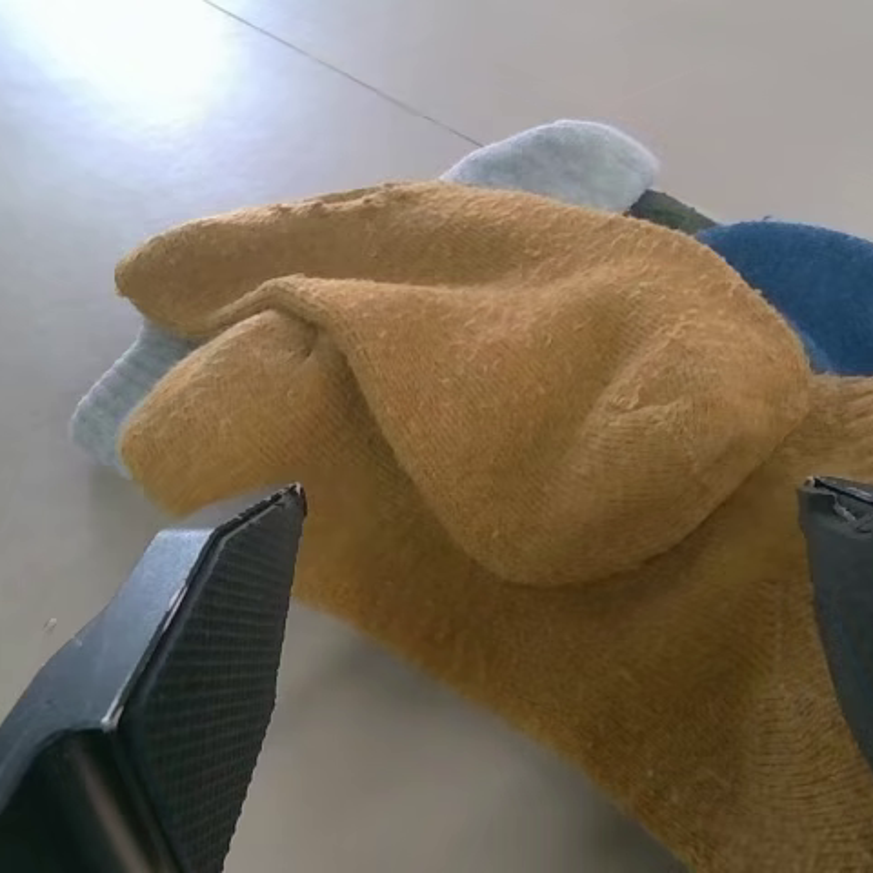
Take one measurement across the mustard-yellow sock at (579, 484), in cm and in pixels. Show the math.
Physical span ≈ 9.0 cm
Opposite edges: (445, 680), (730, 265)
Span in the image = √((730 − 445)² + (680 − 265)²) = 503 px
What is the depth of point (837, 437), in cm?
11.6
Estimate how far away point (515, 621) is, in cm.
11.7
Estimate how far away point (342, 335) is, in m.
0.12
